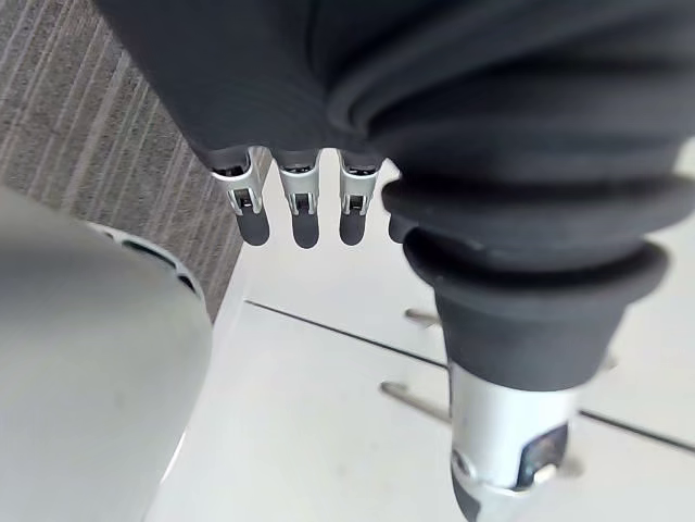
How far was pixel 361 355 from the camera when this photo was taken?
333 millimetres

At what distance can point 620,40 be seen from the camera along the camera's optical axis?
0.107 ft

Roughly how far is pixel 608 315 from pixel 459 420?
37mm

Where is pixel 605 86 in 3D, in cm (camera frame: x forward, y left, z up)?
(3.4, -2.6, 1.9)

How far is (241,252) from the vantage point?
0.611m

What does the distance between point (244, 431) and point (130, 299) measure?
387mm

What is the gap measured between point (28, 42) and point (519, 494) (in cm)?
64.2

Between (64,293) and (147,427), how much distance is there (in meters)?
0.068

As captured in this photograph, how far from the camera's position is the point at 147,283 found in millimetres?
157

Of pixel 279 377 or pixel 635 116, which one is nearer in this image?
pixel 635 116

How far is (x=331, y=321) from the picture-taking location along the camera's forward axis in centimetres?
38.6

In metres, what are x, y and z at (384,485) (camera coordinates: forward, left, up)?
(0.267, -0.023, -0.175)

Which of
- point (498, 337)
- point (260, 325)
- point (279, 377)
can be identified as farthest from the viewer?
point (260, 325)

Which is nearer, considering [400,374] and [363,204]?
[363,204]

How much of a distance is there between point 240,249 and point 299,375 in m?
0.296

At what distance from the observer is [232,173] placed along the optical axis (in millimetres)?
134

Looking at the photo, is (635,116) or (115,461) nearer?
(635,116)

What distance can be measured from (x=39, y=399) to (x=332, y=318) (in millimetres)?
290

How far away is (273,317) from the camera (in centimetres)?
49.2

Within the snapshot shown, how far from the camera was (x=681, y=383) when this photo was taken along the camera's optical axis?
0.518 ft

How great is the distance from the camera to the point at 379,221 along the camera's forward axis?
1.235 ft

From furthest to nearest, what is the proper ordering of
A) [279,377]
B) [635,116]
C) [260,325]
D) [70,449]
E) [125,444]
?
[260,325] > [279,377] > [125,444] > [70,449] > [635,116]

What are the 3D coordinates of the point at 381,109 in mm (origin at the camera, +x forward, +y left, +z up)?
(52, -4, 25)
